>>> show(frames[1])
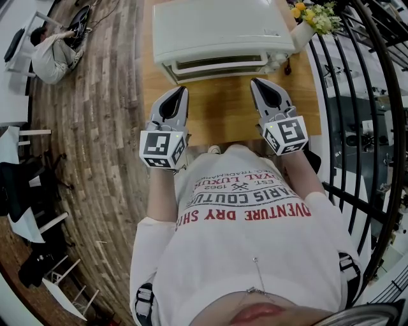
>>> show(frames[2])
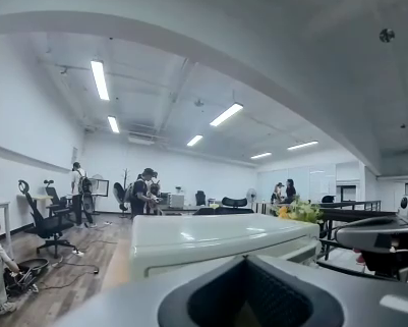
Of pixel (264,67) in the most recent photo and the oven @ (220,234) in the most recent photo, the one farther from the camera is pixel (264,67) in the most recent photo.
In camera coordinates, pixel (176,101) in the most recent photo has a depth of 4.07 m.
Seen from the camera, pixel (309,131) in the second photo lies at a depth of 4.41 m.
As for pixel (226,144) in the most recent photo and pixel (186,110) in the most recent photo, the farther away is pixel (226,144) in the most recent photo.
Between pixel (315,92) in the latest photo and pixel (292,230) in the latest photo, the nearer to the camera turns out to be pixel (292,230) in the latest photo.
